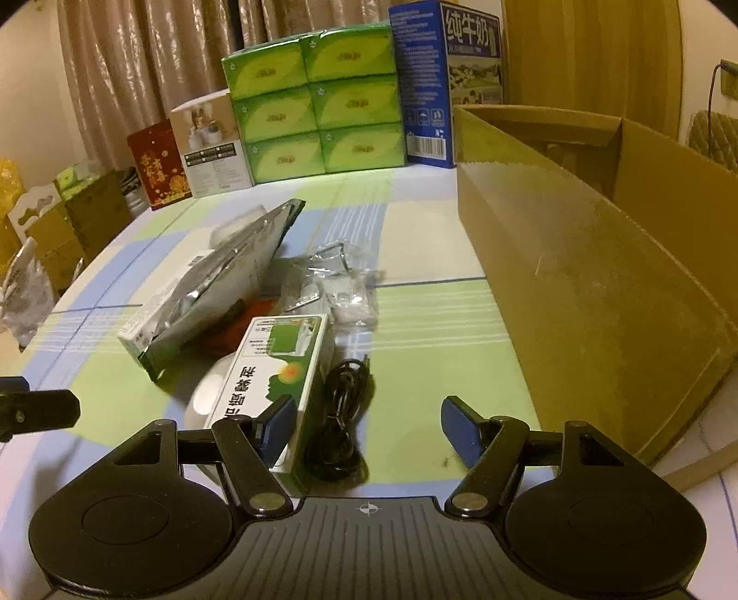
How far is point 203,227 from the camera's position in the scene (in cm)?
45.8

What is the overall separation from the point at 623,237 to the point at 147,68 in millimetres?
1819

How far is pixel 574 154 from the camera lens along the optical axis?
11.96 inches

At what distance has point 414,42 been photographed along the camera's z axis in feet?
1.28

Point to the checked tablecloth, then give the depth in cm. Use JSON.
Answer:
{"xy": [415, 323], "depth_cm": 25.6}

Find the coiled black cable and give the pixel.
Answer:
(339,416)

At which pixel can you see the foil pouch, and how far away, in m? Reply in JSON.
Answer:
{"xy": [222, 286], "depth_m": 0.228}

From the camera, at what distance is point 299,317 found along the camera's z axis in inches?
9.08

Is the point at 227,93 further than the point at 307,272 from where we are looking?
Yes

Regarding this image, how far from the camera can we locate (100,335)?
29.9cm

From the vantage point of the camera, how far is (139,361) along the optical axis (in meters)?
0.18

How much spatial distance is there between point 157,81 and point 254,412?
1730mm

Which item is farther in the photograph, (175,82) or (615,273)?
(175,82)

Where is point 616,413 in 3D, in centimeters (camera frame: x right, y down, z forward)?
(8.5, 3.2, 9.2)

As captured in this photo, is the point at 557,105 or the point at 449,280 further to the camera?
the point at 557,105

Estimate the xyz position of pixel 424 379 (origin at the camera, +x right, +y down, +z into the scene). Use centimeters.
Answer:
(3.6, 3.8, 21.6)

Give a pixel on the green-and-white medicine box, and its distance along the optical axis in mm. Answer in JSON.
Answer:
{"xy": [277, 369], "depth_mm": 194}

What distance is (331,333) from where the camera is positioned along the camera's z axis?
239 millimetres

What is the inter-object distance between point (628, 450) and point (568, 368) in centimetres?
5.4

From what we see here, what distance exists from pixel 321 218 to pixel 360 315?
19.6cm

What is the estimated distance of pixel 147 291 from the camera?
1.141 ft

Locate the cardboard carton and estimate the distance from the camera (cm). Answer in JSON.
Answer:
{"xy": [600, 277], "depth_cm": 9.9}
